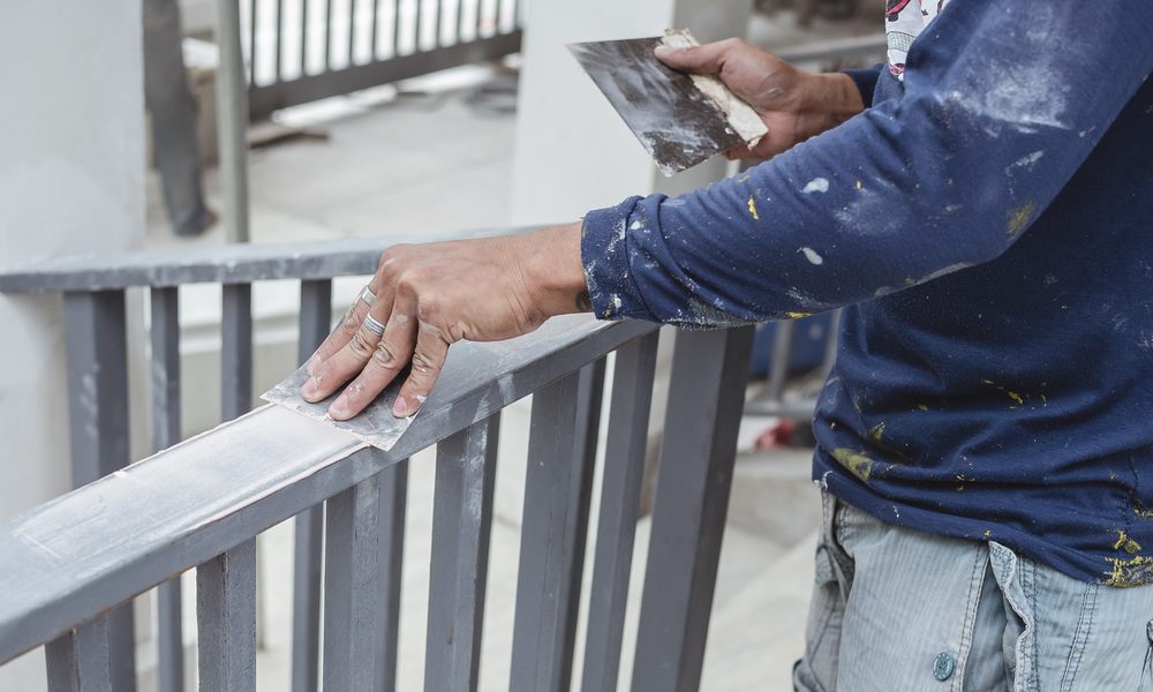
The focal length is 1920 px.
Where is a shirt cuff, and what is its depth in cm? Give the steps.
Pixel: (611, 263)
Edges: (604, 209), (618, 318)
Apparent span = sqrt((618 - 604)^2 + (318 - 209)^2) = 110 px
Physical span: about 6.9 cm
Depth = focal length * physical span / apparent span = 1920 * 6.9 / 110 = 120.4 cm
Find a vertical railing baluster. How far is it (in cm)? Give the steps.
Pixel: (236, 351)
Edges: (233, 418), (238, 284)
Apparent span = sqrt((238 - 233)^2 + (418 - 284)^2) = 134 px
Physical span: about 12.2 cm
Depth = focal length * physical span / apparent span = 1920 * 12.2 / 134 = 174.8 cm
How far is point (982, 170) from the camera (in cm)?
111.7
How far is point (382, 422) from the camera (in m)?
1.20
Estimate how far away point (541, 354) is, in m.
1.28
